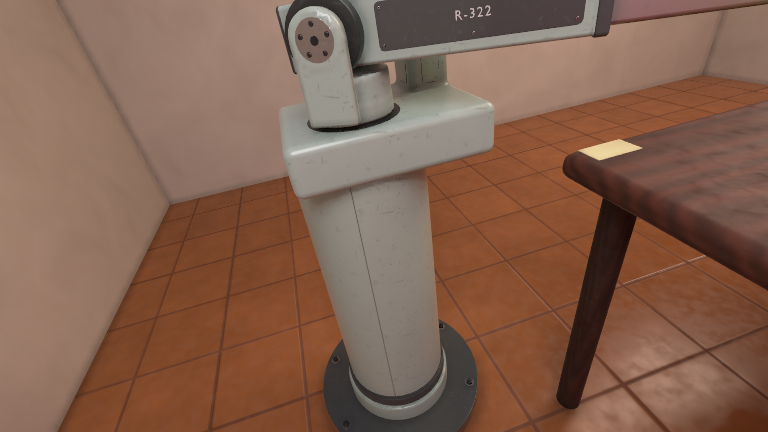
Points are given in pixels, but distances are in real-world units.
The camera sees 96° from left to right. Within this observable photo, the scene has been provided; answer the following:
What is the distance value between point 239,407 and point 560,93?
3.044 meters

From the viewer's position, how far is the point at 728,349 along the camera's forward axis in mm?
1051

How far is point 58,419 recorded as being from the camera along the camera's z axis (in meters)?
1.144

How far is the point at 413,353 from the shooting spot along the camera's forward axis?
852 millimetres

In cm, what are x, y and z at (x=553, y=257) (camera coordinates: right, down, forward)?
(71.9, 17.6, 147.9)

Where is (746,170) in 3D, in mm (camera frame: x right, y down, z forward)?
(533, -67, 513)

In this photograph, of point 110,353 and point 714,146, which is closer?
point 714,146

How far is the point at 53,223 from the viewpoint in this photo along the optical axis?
1350 mm

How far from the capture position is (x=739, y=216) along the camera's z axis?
17.03 inches

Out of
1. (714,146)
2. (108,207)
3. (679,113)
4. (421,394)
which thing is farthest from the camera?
(679,113)

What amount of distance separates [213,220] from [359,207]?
185.1cm

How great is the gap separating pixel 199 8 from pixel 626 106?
10.138 feet

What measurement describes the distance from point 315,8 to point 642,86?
3.614 m

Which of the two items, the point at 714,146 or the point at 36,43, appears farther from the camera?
the point at 36,43

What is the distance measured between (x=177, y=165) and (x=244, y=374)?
1666 millimetres

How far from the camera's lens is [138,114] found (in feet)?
6.911

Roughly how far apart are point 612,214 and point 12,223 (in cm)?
175.1

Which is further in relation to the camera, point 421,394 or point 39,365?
point 39,365

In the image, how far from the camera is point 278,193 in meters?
2.343

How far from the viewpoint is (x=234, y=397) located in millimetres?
1143

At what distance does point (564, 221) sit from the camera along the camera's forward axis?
1.672 meters

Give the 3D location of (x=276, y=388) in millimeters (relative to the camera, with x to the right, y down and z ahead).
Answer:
(-354, 569, 1149)

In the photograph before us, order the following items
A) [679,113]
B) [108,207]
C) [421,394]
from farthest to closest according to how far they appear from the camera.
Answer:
[679,113] → [108,207] → [421,394]
